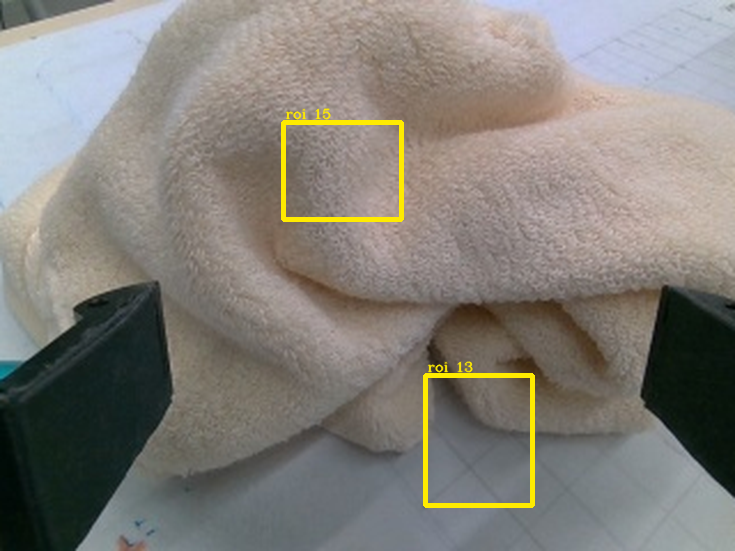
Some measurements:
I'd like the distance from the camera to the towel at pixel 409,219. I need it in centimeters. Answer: 12.9
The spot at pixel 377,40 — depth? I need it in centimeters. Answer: 11.4
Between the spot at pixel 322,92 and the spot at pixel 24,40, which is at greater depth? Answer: spot at pixel 24,40
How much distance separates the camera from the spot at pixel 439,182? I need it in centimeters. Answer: 13.1
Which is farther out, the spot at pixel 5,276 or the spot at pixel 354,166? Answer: spot at pixel 5,276
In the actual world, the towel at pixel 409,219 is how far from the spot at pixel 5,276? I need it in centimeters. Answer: 16.7
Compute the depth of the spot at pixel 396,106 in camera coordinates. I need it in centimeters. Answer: 12.6
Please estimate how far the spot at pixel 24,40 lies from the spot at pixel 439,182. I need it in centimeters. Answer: 38.0
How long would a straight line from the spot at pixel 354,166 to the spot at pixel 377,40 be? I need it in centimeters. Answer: 2.9
